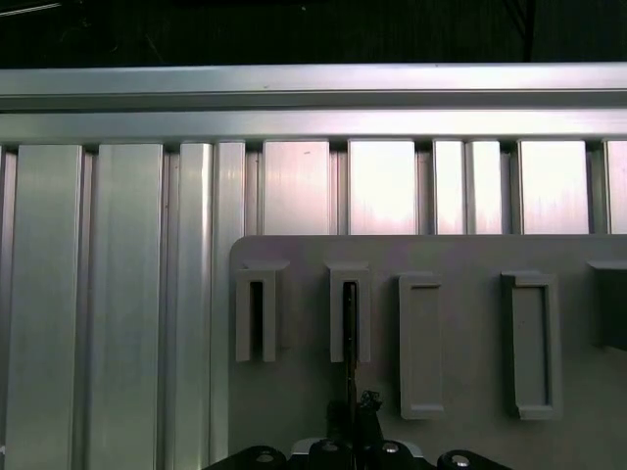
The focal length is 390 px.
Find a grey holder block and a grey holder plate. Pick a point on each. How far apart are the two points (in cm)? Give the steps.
Grey holder block: pixel (532, 345), depth ≈ 16.0 cm
Grey holder plate: pixel (484, 330), depth ≈ 16.8 cm
Offset in the image plane ≈ 1.7 cm
Depth offset = 16.8 - 16.0 = 0.8 cm
Straight-line distance = √(offset in the image plane² + depth offset²) = √(1.7² + 0.8²) = 1.9 cm
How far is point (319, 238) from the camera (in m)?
0.17
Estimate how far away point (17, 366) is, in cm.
17.6
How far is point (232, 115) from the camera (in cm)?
18.1
